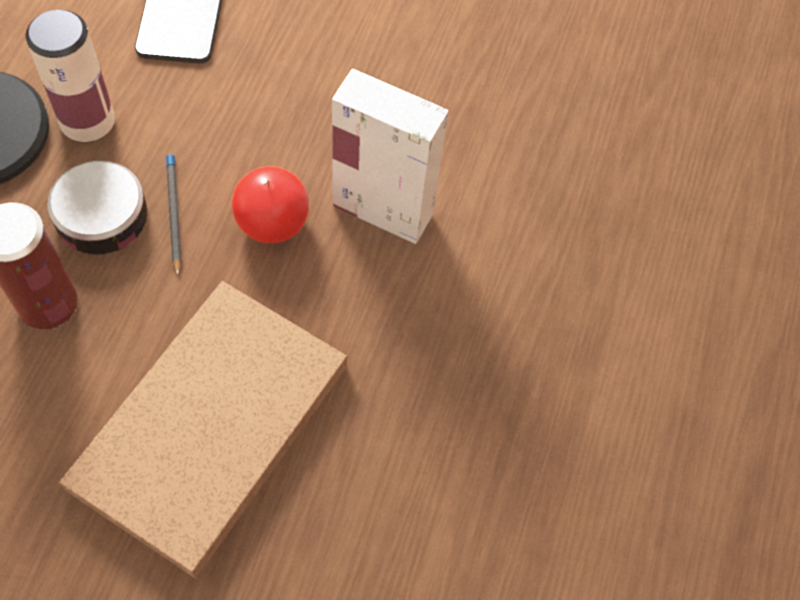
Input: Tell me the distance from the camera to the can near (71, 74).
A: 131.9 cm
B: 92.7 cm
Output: B
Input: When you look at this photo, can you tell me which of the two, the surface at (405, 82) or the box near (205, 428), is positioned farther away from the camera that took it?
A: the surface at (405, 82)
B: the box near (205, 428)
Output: A
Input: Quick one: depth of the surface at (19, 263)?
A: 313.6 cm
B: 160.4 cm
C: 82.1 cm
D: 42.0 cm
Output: C
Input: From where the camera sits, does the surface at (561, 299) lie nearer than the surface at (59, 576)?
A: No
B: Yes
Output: A
